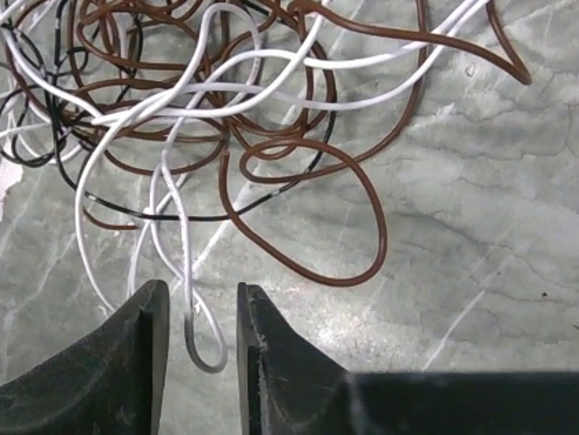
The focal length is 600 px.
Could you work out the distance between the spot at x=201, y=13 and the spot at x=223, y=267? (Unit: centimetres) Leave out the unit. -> 8.5
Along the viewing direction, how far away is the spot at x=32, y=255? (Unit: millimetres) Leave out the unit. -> 246
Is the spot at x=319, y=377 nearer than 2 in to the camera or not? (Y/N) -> N
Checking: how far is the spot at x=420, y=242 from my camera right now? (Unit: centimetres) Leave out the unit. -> 17.2
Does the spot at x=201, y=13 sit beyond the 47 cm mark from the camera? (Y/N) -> N
